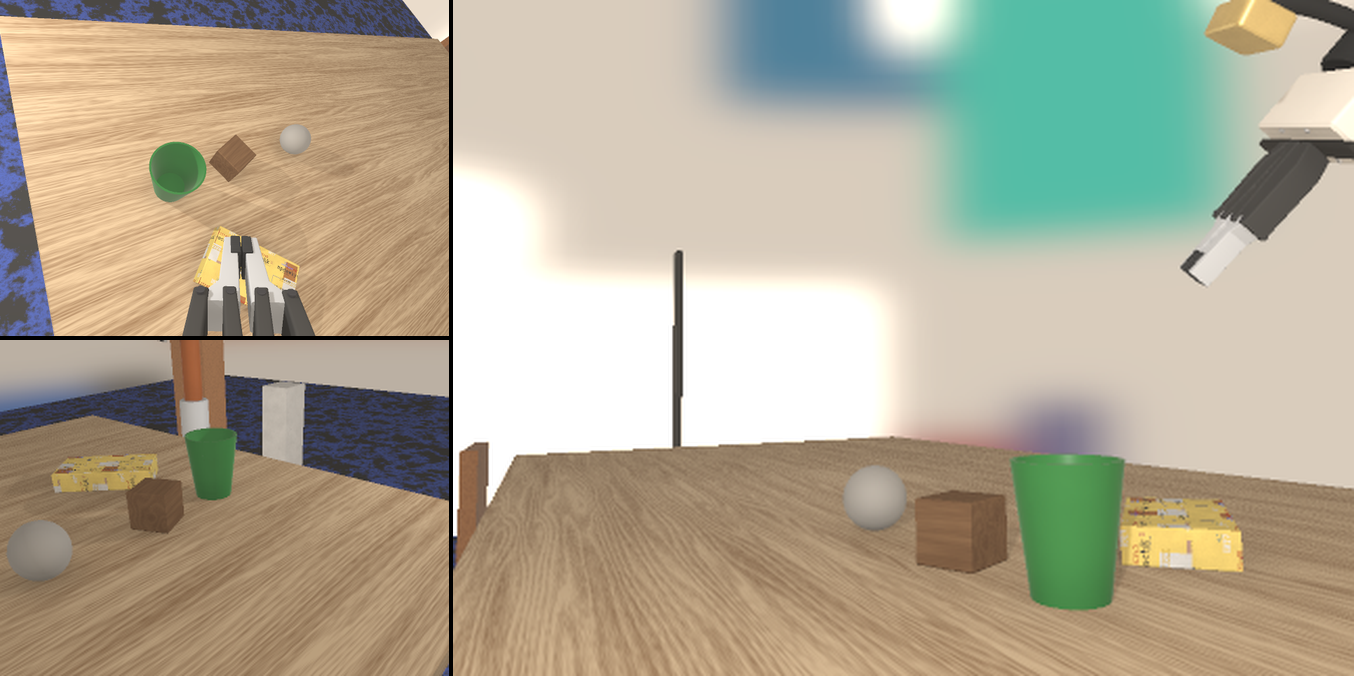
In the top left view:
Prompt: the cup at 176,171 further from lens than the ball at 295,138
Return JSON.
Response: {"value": false}

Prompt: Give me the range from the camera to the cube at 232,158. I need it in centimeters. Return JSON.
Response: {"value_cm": 41.0}

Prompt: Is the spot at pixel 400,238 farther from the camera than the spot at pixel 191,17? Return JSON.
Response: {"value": false}

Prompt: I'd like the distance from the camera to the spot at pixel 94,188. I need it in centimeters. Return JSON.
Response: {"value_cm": 36.3}

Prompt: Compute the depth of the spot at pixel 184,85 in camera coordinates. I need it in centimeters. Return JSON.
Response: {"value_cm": 50.7}

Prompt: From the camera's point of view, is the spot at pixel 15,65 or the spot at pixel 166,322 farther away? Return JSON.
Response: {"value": "spot at pixel 15,65"}

